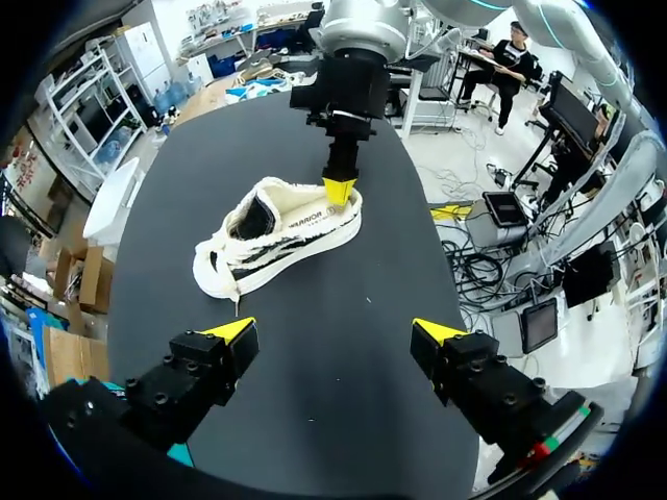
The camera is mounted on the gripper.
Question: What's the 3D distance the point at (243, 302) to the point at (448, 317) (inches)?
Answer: 11 inches

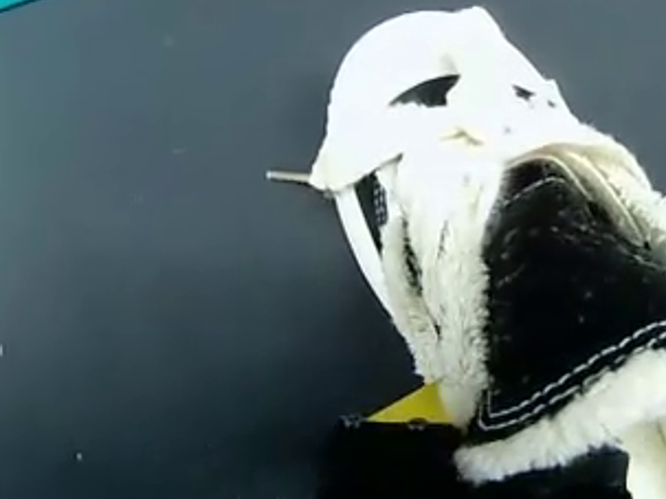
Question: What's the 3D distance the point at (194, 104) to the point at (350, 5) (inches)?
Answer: 4 inches

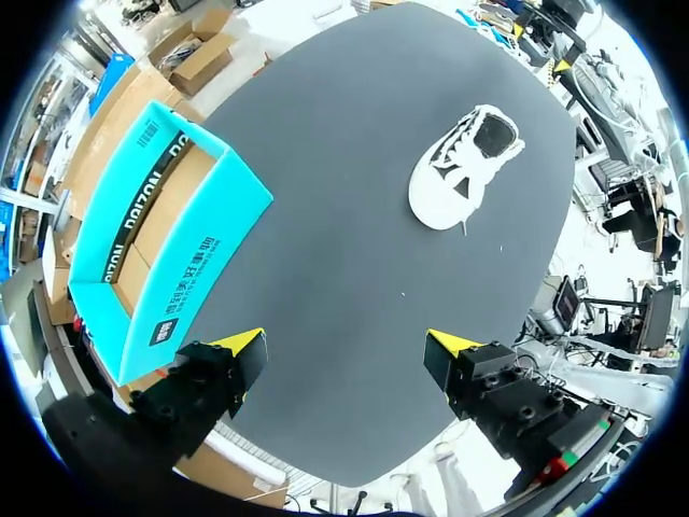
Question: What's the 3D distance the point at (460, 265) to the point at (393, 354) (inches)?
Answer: 6 inches

